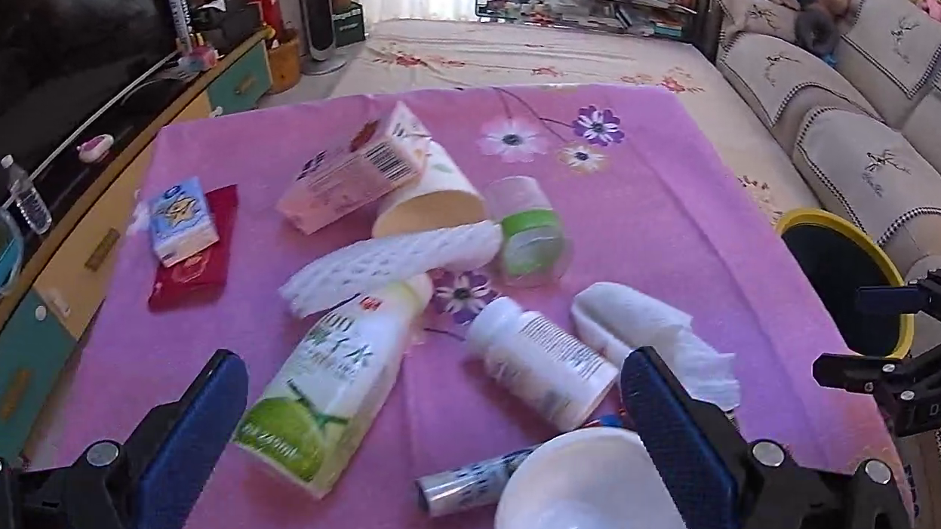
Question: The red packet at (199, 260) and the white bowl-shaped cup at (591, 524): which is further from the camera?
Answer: the red packet

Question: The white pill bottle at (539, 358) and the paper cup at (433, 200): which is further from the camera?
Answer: the paper cup

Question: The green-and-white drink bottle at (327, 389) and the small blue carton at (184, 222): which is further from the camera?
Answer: the small blue carton

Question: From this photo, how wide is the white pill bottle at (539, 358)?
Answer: 4.5 centimeters

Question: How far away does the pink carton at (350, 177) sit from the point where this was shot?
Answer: 32.5 centimeters

